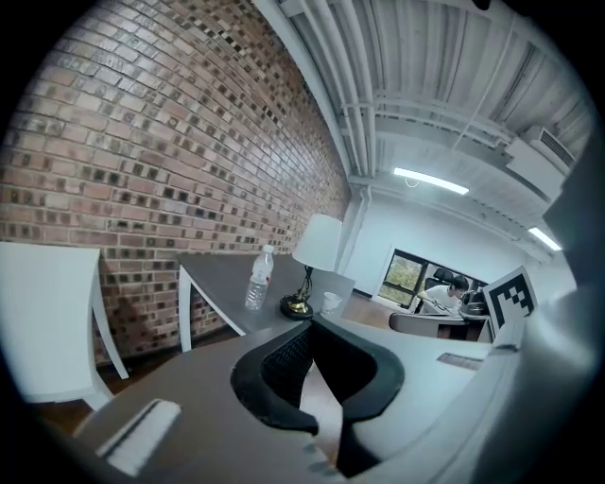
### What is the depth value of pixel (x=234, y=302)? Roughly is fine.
45 centimetres

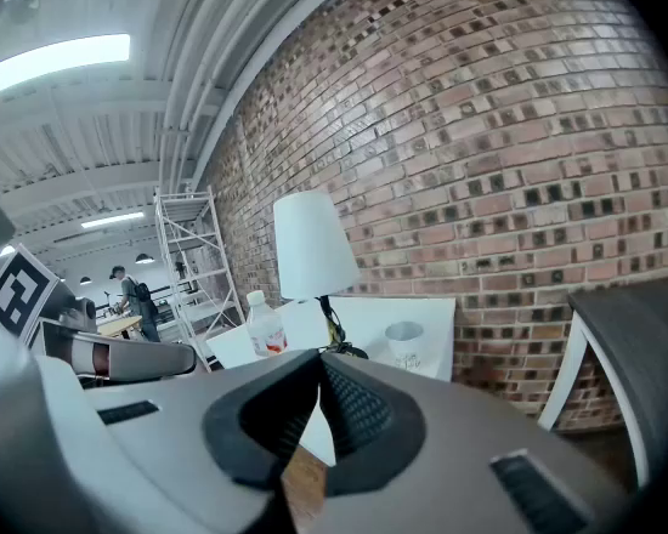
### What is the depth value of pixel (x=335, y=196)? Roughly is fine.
78 centimetres

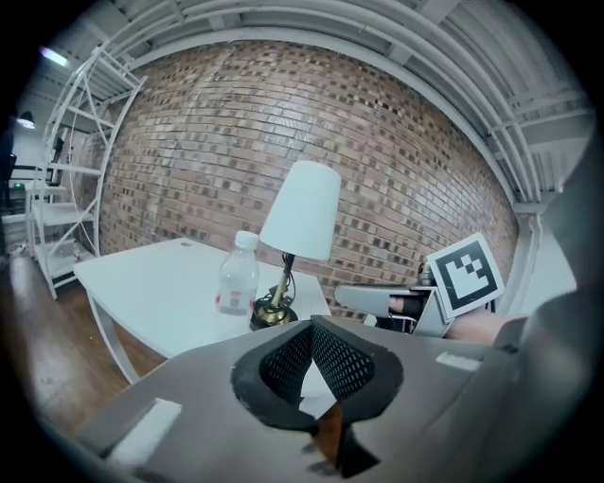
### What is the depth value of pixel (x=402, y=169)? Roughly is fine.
71 centimetres

